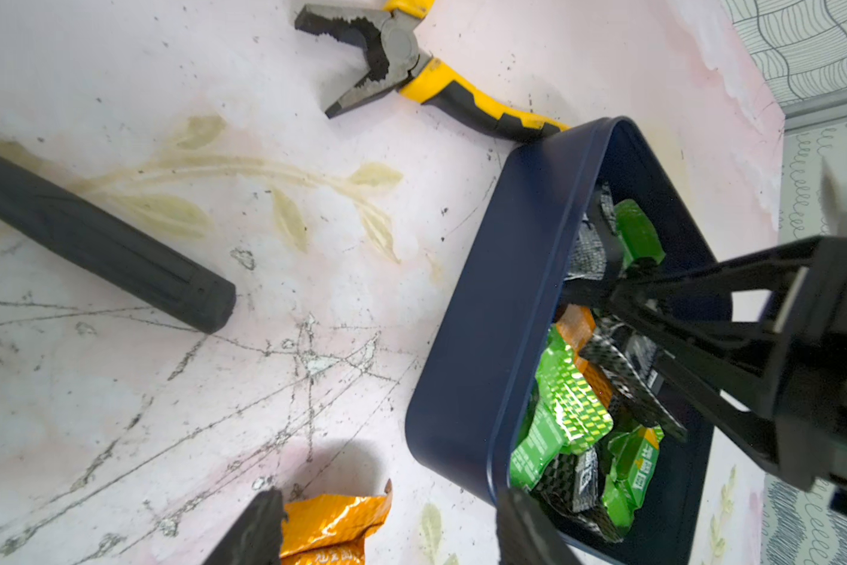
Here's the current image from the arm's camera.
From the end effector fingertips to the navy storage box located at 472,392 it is 8 cm.
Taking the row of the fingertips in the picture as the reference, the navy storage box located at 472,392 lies above it.
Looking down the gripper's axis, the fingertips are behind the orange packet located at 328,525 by 3 cm.
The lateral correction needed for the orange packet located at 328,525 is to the left.
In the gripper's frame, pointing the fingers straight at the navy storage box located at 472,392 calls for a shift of 3 cm to the right and 3 cm down.
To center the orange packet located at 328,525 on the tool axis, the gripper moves 2 cm to the left and 5 cm down.
